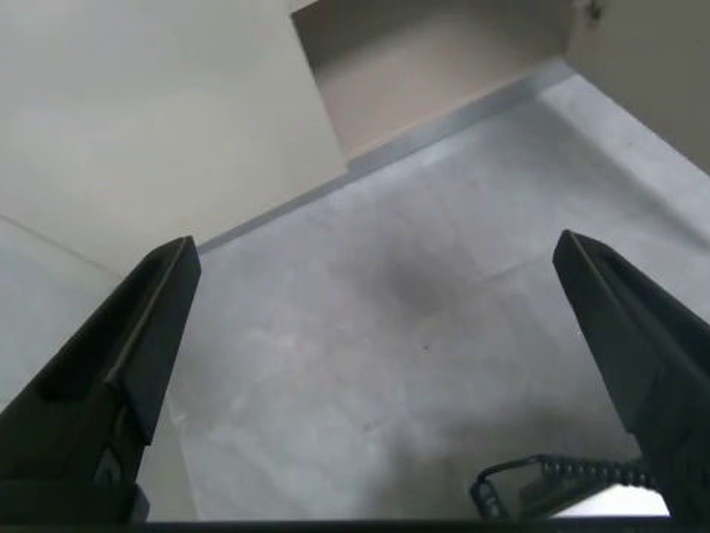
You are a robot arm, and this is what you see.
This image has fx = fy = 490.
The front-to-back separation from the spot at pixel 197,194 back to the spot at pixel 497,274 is 10 centimeters.
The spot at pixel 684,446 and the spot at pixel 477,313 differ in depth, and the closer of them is the spot at pixel 684,446.
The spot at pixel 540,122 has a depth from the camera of 80 centimeters.
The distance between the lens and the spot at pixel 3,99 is 42 centimeters.
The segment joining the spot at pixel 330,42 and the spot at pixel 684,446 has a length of 82 centimeters.
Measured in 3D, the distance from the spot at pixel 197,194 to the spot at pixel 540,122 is 56 centimeters.
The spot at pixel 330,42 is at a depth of 79 centimeters.
